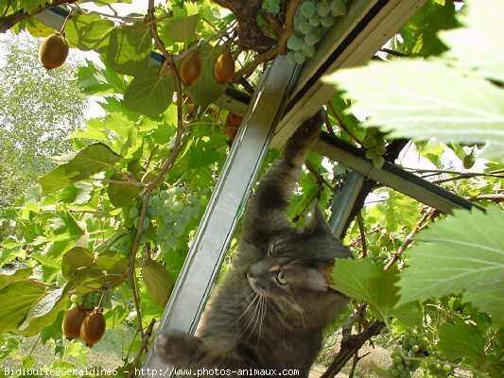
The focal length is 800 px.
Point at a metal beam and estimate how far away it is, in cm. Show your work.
Pixel: (226, 204)
Edges: (158, 369), (286, 62)
Size in the image = sqrt((286 - 158)^2 + (369 - 62)^2) = 333 px
Actual size: about 44.5 cm
Distance = focal length * actual size / size in the image = 800 * 44.5 / 333 = 106.9 cm
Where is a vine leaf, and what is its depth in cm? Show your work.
Pixel: (373, 289)
Edges: (336, 263), (420, 320)
Size in the image = sqrt((420 - 336)^2 + (320 - 263)^2) = 102 px
Actual size: about 11.8 cm
Distance = focal length * actual size / size in the image = 800 * 11.8 / 102 = 92.5 cm
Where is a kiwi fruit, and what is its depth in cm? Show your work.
Pixel: (93, 327)
Edges: (87, 345), (99, 308)
Size in the image = sqrt((99 - 87)^2 + (345 - 308)^2) = 39 px
Actual size: about 5.8 cm
Distance = focal length * actual size / size in the image = 800 * 5.8 / 39 = 119.0 cm
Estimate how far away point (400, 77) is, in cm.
52.5
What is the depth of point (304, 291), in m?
1.447
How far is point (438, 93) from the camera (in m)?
0.526
